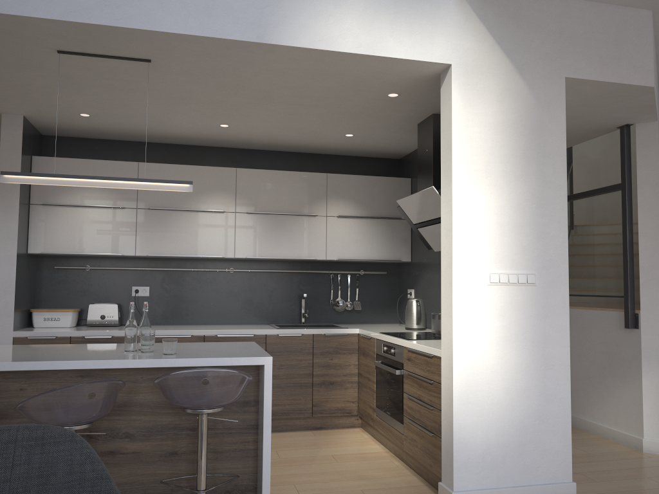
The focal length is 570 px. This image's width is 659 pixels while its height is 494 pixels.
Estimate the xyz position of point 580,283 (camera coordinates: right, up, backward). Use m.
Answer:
(2.18, -0.32, -4.96)

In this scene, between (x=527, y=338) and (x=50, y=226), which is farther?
(x=50, y=226)

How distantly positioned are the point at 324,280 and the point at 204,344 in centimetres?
213

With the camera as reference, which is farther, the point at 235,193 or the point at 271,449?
the point at 235,193

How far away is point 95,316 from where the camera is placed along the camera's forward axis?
4809 millimetres

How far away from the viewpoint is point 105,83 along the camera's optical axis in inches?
144

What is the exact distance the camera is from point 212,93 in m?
3.84

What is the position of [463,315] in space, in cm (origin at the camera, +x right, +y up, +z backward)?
(75, -38, -321)

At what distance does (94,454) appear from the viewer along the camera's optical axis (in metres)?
1.29

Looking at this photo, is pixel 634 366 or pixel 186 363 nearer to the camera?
pixel 186 363

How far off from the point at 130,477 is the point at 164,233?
236 cm

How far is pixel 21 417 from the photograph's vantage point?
2816 millimetres

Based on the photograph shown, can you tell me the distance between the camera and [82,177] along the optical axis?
3.14 m

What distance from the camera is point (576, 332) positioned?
504cm

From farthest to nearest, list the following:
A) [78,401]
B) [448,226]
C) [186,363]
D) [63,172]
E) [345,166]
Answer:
1. [345,166]
2. [63,172]
3. [448,226]
4. [186,363]
5. [78,401]

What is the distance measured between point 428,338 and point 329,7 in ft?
7.37

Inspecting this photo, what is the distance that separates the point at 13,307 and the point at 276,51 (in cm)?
282

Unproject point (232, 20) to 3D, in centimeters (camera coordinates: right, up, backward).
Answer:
(-51, 119, -299)

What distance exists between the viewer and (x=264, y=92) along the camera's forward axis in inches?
150

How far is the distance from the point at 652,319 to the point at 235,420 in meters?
3.26

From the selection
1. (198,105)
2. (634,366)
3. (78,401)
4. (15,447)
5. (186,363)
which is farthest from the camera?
(634,366)

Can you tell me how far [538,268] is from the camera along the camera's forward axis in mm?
3342

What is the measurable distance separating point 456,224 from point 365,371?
191 cm
